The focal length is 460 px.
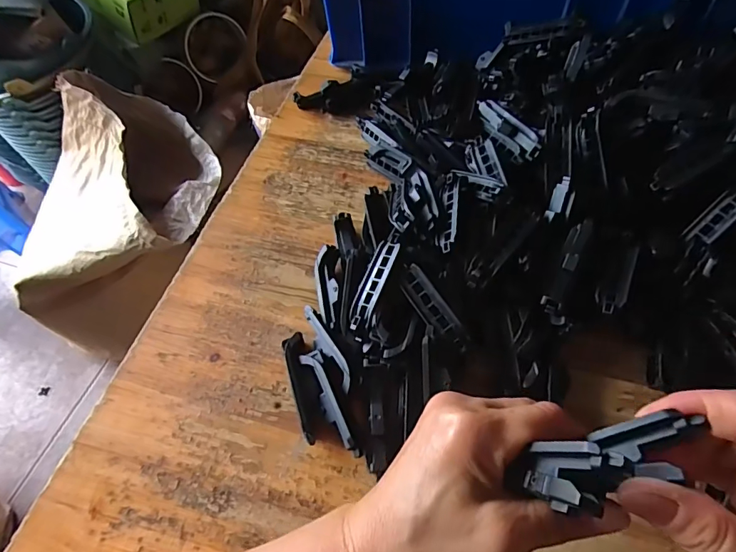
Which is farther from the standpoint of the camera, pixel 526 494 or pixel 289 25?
pixel 289 25

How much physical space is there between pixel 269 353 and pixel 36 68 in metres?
1.013

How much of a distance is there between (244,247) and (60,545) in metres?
0.230

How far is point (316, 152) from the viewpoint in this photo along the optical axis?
1.464 feet

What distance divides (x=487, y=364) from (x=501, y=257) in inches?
2.87

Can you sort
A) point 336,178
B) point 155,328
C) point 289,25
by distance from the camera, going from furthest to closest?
1. point 289,25
2. point 336,178
3. point 155,328

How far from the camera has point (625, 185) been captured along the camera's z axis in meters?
0.335

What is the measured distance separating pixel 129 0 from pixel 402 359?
1169 mm

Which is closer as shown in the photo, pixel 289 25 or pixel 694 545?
pixel 694 545

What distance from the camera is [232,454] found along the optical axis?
0.296m

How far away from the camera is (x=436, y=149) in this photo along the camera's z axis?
388 millimetres

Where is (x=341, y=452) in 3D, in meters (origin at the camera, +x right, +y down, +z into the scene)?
(-0.017, 0.112, 0.292)

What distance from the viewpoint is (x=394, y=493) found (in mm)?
197

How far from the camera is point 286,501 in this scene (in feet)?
0.909

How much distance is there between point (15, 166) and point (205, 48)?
64.1 cm

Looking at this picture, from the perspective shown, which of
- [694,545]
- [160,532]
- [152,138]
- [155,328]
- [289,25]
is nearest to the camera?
[694,545]

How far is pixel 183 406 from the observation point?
31.5 centimetres

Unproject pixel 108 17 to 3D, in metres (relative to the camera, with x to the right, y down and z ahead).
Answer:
(-0.639, -0.635, 1.129)

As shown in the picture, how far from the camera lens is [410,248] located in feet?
1.084

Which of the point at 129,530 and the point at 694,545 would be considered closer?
the point at 694,545

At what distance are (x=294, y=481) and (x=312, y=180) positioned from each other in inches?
10.17

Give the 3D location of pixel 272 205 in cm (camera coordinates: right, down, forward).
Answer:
(-8.5, -6.3, 40.9)

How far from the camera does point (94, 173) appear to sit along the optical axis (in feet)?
3.179
